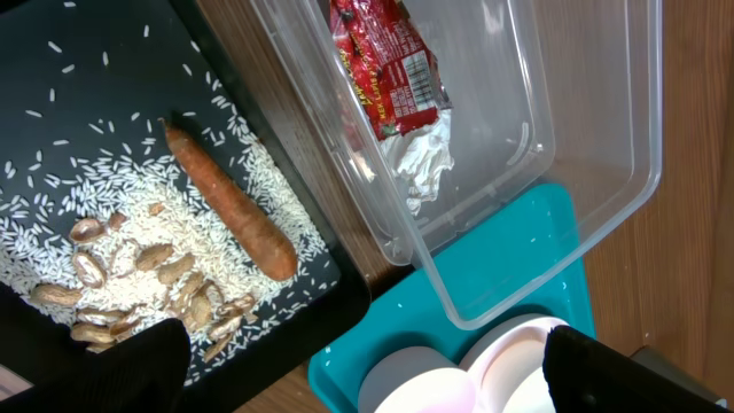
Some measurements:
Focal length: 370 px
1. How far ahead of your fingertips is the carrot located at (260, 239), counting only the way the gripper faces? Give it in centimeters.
Approx. 13.9 centimeters.
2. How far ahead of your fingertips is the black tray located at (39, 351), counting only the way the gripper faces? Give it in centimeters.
Approx. 9.3 centimeters.
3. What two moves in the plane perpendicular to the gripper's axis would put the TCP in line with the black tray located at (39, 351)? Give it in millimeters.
Shift 201 millimeters left and 107 millimeters down.
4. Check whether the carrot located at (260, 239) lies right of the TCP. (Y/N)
N
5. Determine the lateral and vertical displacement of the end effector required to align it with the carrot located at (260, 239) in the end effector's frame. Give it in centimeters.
It's 7.0 centimeters left and 5.4 centimeters down in the gripper's frame.
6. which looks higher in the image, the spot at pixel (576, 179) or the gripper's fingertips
The spot at pixel (576, 179) is higher in the image.
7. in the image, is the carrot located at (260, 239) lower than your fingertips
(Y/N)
N.
